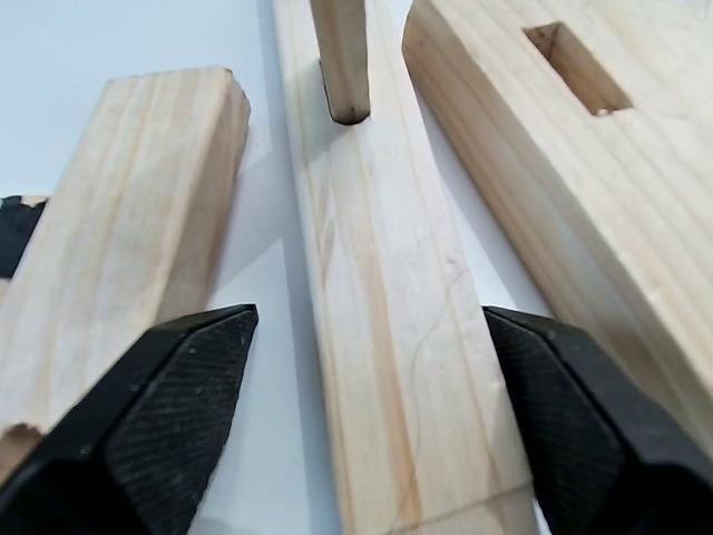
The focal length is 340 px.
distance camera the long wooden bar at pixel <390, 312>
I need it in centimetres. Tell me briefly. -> Around 7.7 centimetres.
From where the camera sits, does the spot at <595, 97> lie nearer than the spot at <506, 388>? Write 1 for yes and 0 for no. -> 0
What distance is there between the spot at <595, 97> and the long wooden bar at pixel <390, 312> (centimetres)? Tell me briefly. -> 9.8 centimetres or so.
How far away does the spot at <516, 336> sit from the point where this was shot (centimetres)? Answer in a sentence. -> The depth is 7.4 centimetres.
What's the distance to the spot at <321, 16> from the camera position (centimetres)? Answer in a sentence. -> The camera is 7.0 centimetres from the spot at <321, 16>.
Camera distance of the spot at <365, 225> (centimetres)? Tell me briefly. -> Roughly 8.6 centimetres from the viewpoint.
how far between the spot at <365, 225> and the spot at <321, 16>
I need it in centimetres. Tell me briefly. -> roughly 4.4 centimetres
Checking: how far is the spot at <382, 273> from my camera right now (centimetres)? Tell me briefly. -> 8.1 centimetres from the camera.
